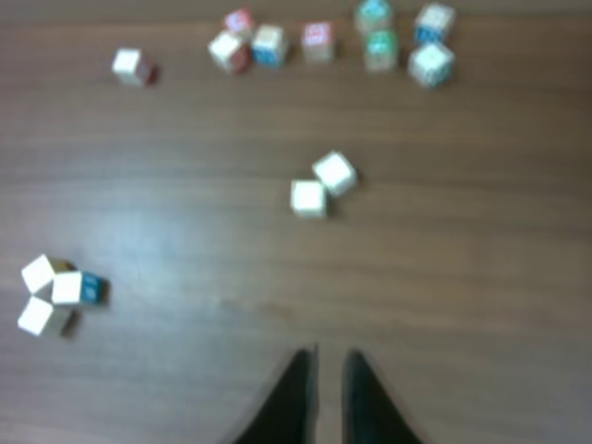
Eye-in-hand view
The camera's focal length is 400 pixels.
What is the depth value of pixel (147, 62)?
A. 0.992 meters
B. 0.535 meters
B
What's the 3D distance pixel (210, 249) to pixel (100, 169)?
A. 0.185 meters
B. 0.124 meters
A
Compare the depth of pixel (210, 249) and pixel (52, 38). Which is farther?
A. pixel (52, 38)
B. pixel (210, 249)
A
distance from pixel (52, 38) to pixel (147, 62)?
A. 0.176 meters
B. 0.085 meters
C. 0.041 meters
A
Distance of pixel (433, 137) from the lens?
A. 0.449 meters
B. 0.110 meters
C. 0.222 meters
A
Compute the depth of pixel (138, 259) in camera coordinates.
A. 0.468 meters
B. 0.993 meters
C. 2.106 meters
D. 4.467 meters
A
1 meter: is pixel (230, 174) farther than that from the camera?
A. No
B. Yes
A
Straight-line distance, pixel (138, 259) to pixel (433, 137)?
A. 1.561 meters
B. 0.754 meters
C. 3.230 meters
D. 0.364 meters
D
